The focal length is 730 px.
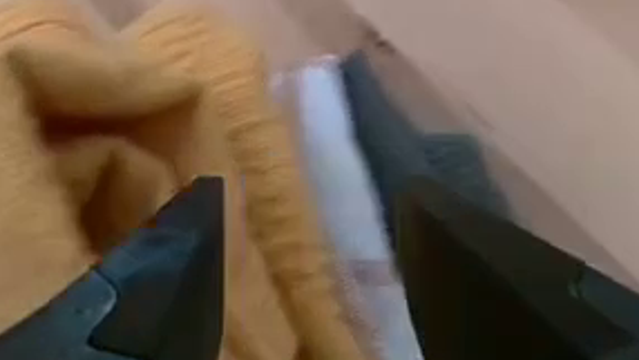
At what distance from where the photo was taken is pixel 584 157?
22.1 cm

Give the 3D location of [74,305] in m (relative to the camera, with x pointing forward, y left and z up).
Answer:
(0.066, 0.022, -0.011)

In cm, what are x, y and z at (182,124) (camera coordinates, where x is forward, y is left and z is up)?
(17.4, 3.4, 1.4)

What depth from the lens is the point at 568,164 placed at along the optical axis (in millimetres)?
221

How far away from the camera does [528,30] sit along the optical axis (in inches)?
8.93

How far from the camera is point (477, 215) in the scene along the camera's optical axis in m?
0.09

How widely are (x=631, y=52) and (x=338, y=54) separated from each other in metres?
0.09

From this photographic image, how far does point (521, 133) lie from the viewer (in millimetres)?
224

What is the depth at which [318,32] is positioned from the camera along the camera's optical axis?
238 millimetres

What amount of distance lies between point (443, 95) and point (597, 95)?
44 mm

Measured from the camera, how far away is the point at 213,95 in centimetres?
17.5

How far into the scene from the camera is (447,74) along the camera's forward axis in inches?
9.05

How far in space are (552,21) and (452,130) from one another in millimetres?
45

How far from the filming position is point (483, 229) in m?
0.09

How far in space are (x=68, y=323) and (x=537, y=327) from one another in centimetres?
4.2

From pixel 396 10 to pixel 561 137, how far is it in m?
0.06

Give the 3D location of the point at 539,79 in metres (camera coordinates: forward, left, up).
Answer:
(0.225, -0.066, 0.031)
